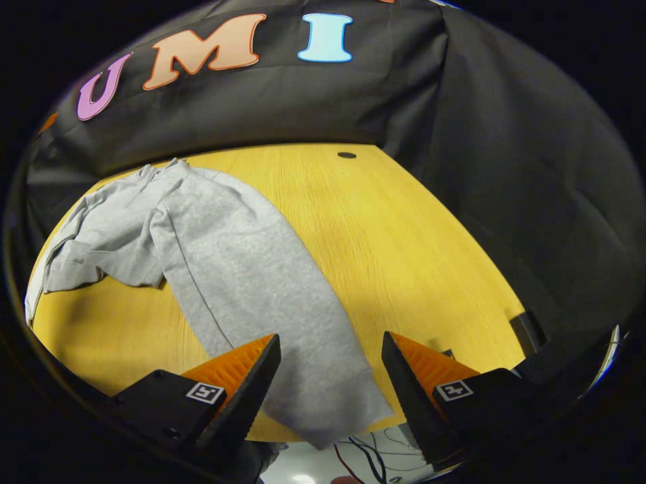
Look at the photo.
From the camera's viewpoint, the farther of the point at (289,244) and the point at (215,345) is the point at (289,244).
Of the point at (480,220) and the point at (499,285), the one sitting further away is the point at (480,220).
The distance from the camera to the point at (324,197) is 38.4 cm.
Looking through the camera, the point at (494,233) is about 57.0 cm away.
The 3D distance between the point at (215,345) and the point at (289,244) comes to 15.9 cm.
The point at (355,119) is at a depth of 60.6 cm.
